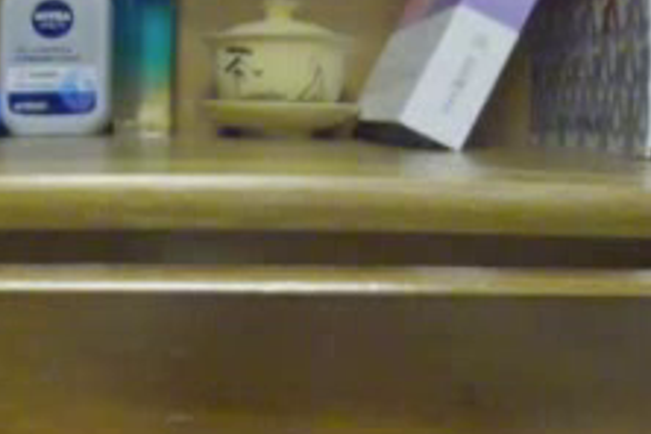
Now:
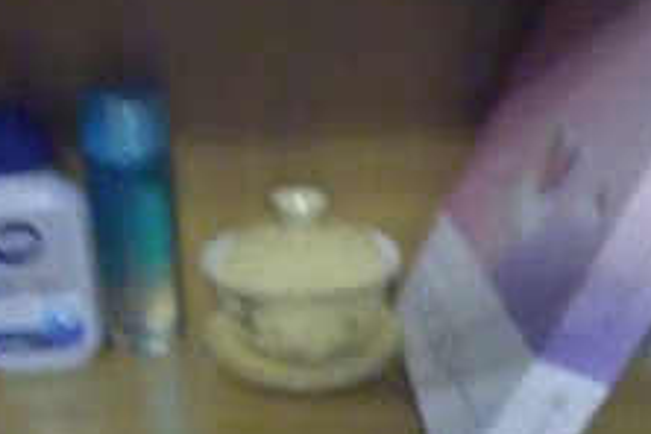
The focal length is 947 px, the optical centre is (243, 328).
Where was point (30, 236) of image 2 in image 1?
[65, 14]
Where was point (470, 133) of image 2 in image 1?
out of view
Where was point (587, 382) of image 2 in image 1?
[500, 26]
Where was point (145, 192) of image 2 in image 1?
[155, 10]
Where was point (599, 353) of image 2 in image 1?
[505, 2]
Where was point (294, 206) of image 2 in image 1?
[273, 4]
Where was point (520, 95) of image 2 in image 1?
out of view
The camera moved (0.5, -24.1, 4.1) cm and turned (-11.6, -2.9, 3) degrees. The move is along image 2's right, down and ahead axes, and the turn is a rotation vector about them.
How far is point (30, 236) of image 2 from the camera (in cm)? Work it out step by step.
In image 1: (65, 14)
Lens distortion: too large to triangulate
Depth ~ 39.7 cm
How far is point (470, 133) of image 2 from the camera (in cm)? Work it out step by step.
In image 1: out of view, so can't triangulate
Depth ~ 42.4 cm
